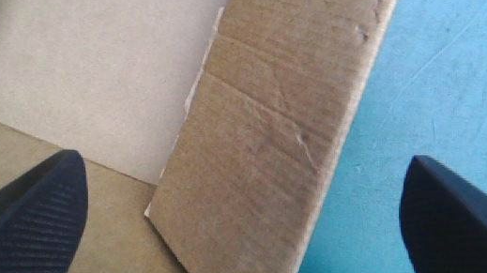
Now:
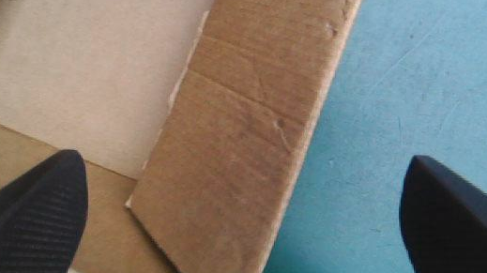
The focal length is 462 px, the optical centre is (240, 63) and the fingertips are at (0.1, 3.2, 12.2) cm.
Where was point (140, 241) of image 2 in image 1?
[158, 254]
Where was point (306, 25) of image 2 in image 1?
[332, 28]
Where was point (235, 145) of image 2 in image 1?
[256, 159]
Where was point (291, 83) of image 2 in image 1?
[316, 94]
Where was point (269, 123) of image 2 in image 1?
[292, 137]
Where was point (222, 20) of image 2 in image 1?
[238, 18]
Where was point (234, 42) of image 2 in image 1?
[252, 44]
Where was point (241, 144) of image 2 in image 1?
[262, 157]
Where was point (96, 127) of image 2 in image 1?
[108, 129]
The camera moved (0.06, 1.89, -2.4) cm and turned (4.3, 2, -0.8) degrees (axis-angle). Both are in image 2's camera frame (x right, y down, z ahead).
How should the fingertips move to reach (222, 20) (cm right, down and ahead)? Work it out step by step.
Same point in image 1: (238, 18)
Lens distortion: small
Corrected for the turn = (238, 18) rotated by (-4.3, -2, 0.8) degrees = (222, 53)
Disparity in y = 53 - 20 = 33 px
Pixels from centre = 53 - 63 = -10 px
Depth = (focal length * move down - pixels from centre * move ahead) / disparity = (462 * 1.89 - (-10) * (-2.4)) / 33 = (873.18 - 24) / 33 = 849.18 / 33 = 25.7 cm
Right of the camera = (x - centre x) * depth / focal length = (222 - 240) * 25.7 / 462 = -1.0 cm
Down from the camera = (y - centre y) * depth / focal length = (20 - 63) * 25.7 / 462 = -2.4 cm
Offset = (right, down, depth) - fingertips = (-1.0, -2.4, 25.7) - (0.1, 3.2, 12.2) = (-1.1, -5.6, 13.5) cm
Is that point where the fingertips would close? no
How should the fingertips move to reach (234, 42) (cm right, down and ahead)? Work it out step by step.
Same point in image 1: (252, 44)
Lens distortion: small
Corrected for the turn = (252, 44) rotated by (-4.3, -2, 0.8) degrees = (236, 79)
Disparity in y = 79 - 42 = 37 px
Pixels from centre = 79 - 63 = 16 px
Depth = (focal length * move down - pixels from centre * move ahead) / disparity = (462 * 1.89 - 16 * (-2.4)) / 37 = (873.18 - (-38.4)) / 37 = 911.58 / 37 = 24.6 cm
Right of the camera = (x - centre x) * depth / focal length = (234 - 240) * 24.6 / 462 = -0.3 cm
Down from the camera = (y - centre y) * depth / focal length = (42 - 63) * 24.6 / 462 = -1.1 cm
Offset = (right, down, depth) - fingertips = (-0.3, -1.1, 24.6) - (0.1, 3.2, 12.2) = (-0.4, -4.3, 12.4) cm
Is that point where the fingertips would close? no
